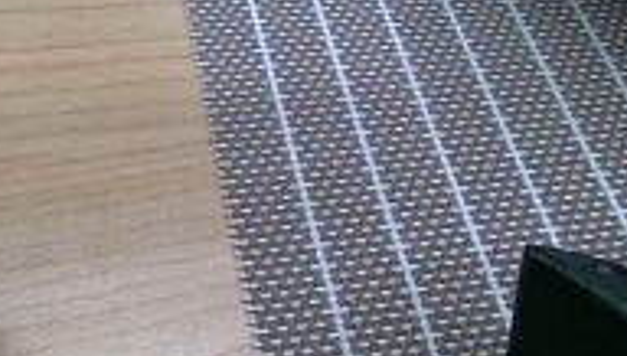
Operator: Which is further into the scene, the point at (289,334) or the point at (612,223)? Answer in a sentence.
Robot: As for the point at (289,334) and the point at (612,223), the farther away is the point at (612,223).
Operator: Tell me how far into the scene the point at (377,1) sits, measured from the camera. Answer in a sentence.
Robot: Measured from the camera, the point at (377,1) is 0.149 m away.
Operator: Straight-line distance, the point at (569,142) to the point at (289,341)? Answer in a sentence.
Robot: The estimated distance from the point at (289,341) to the point at (569,142) is 0.064 m.
Operator: The point at (530,171) is how far from the point at (462,249)? Answer in a sentence.
Robot: distance from the point at (462,249) to the point at (530,171) is roughly 0.021 m
Operator: depth from camera for the point at (569,142)
Answer in a sentence.
Robot: By my estimate, the point at (569,142) is 0.136 m from the camera.
Operator: Along the viewing direction, how far away is the point at (530,171)? Answer in a sentence.
Robot: In this image, the depth of the point at (530,171) is roughly 0.131 m.
